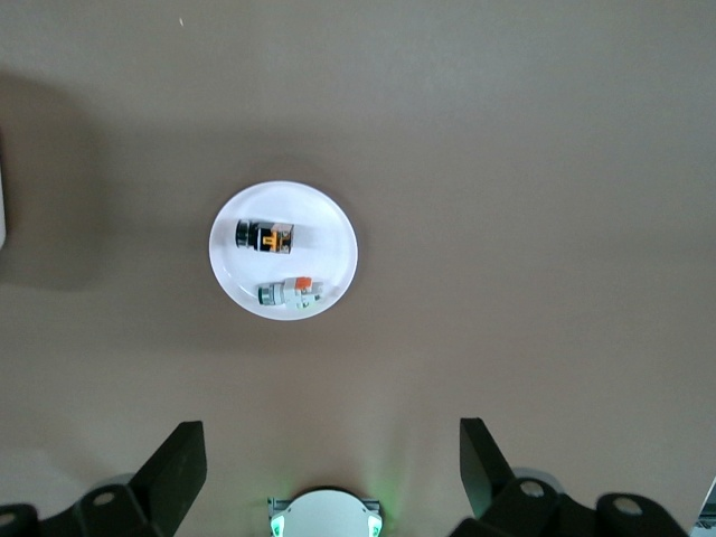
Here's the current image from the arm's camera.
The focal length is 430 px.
I'm about to grab the plate @ column 324, row 248. How wide is it? Report lengths in cm. 18.4
